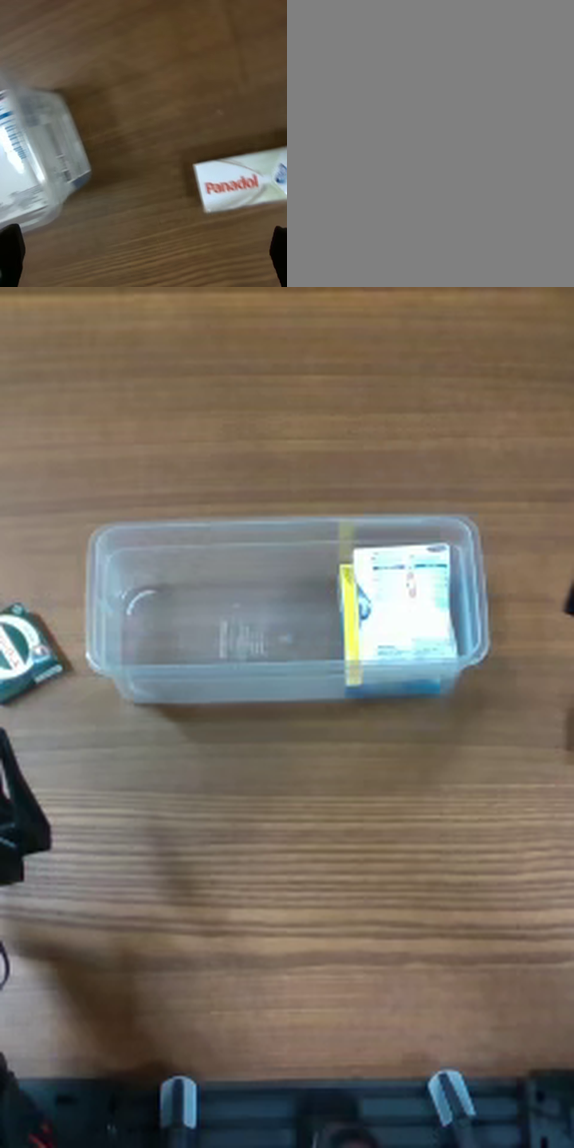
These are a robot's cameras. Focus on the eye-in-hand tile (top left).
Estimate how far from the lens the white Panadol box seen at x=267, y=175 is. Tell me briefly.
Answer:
23.0cm.
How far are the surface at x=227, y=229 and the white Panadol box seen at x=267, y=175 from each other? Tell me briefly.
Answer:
Estimated: 7.9cm.
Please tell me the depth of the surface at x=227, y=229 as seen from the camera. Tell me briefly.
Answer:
That's 27.2cm.
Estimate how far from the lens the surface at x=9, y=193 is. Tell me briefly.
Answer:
Around 23.6cm.
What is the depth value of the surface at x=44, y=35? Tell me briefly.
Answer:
Estimated at 29.2cm.
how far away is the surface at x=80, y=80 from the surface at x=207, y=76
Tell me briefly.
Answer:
13.7cm
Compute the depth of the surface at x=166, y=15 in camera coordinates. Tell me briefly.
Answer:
26.0cm.
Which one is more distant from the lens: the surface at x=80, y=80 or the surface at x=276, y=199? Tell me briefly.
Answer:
It would be the surface at x=80, y=80.
